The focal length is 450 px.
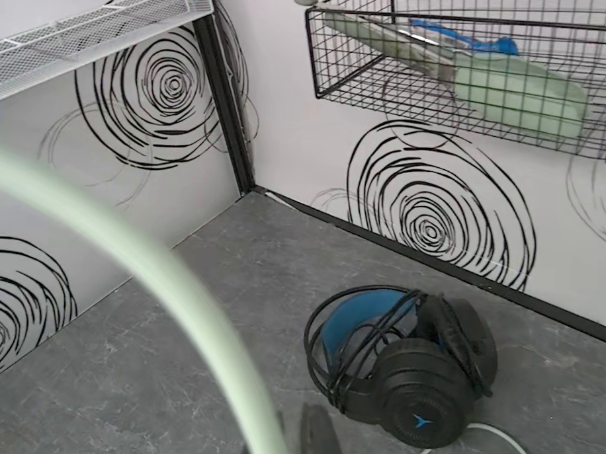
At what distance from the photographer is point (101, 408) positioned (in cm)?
59.1

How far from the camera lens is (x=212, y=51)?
81.9cm

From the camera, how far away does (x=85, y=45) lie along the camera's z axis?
61.7 centimetres

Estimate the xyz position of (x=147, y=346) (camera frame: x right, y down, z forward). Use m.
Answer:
(-0.227, 0.159, 0.655)

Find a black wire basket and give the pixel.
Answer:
(491,57)

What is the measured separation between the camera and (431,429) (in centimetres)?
45.4

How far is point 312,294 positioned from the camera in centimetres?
67.8

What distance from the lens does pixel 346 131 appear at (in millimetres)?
738

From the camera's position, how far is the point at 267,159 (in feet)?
3.047

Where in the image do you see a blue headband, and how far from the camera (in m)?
(409, 373), 0.447 m

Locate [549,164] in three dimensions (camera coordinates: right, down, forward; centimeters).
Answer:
(29.3, -7.3, 53.6)

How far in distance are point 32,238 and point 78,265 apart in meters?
0.094

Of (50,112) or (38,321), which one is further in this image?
(38,321)

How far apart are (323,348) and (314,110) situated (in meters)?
0.378

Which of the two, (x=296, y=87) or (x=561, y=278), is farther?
(x=296, y=87)

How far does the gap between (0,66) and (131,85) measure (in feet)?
0.705

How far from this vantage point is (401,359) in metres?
0.456

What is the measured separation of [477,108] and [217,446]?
1.426 feet

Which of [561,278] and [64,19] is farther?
[64,19]
